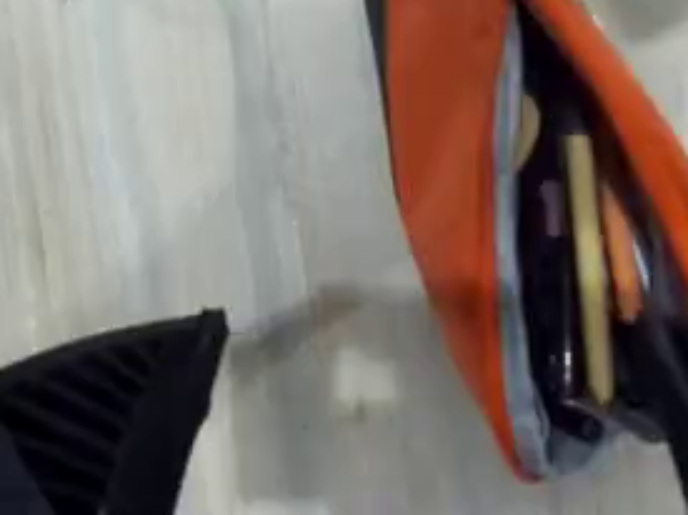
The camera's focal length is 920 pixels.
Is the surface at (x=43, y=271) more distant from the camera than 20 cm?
yes
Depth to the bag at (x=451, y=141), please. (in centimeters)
approximately 32.8 cm
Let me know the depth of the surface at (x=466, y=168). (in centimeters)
approximately 32.0 cm
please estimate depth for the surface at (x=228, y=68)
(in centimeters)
approximately 40.1 cm
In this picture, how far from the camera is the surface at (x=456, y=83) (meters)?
approximately 0.323 m
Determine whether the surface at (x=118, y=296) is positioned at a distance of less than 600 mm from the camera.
yes
